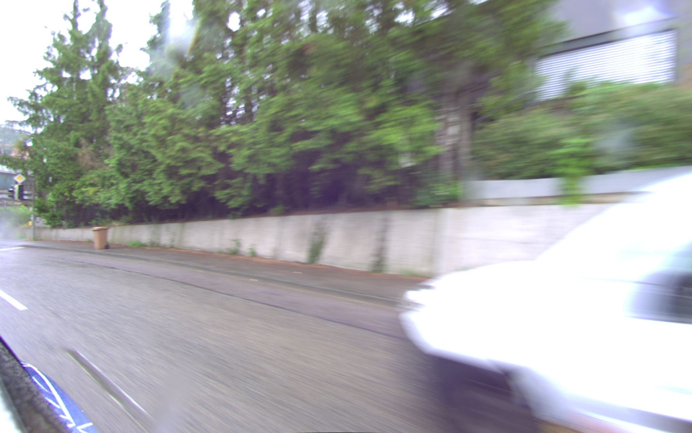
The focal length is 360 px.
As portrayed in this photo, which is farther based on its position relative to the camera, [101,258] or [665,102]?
[101,258]

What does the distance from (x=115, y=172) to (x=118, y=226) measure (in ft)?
9.48

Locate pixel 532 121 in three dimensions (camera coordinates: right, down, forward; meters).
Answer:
(3.78, -1.80, 7.10)

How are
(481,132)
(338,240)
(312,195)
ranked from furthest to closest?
(312,195), (338,240), (481,132)

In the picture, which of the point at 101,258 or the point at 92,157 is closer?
the point at 101,258

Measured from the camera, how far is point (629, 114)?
5.74m

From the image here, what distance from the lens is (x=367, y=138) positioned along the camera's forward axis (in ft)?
23.1

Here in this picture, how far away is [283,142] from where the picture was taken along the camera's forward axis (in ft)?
27.4

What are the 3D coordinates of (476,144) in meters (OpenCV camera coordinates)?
(3.45, -1.73, 9.13)

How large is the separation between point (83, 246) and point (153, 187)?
6.80 meters

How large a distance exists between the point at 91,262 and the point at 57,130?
35.4ft

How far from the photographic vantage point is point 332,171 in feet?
30.7

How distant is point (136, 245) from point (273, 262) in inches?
363

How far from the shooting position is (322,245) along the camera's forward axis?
9643 millimetres

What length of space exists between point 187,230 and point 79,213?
1038 centimetres

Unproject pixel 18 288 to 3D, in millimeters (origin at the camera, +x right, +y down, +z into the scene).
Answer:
(-7064, 1570, 7891)

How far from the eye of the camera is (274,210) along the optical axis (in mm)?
11252

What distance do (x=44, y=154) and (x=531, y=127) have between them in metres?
22.0

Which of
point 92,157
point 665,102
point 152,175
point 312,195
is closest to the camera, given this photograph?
point 665,102

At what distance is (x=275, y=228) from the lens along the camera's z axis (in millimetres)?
11105

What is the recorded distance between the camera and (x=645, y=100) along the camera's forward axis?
5.69 meters

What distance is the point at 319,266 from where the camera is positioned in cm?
945
